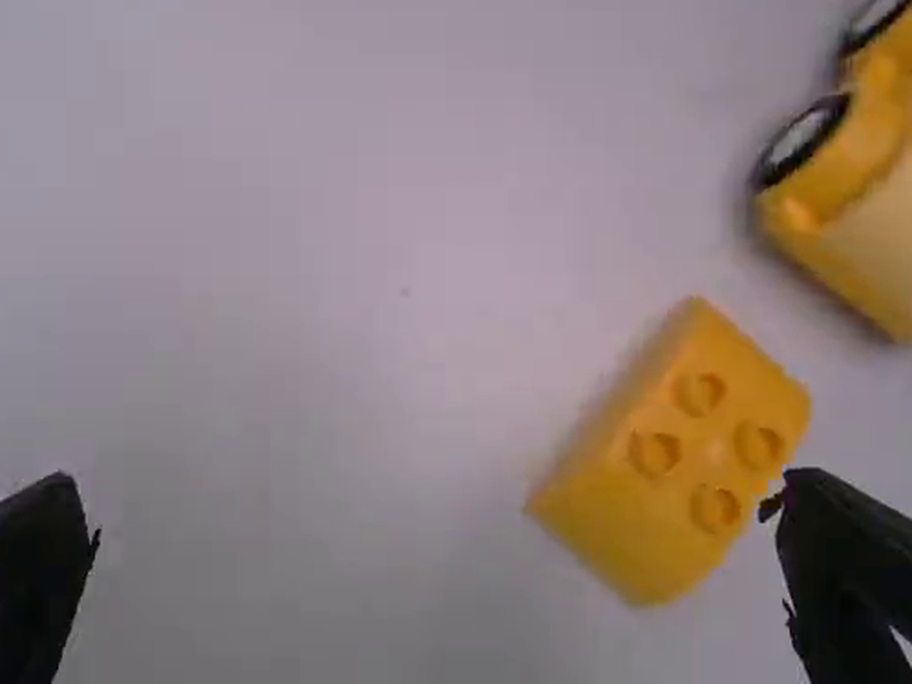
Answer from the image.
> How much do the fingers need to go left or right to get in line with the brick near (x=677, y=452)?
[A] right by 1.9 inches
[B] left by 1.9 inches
A
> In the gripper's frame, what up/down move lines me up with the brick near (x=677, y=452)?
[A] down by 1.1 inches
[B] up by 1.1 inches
A
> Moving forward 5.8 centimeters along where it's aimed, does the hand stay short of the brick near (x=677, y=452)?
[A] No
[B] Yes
A
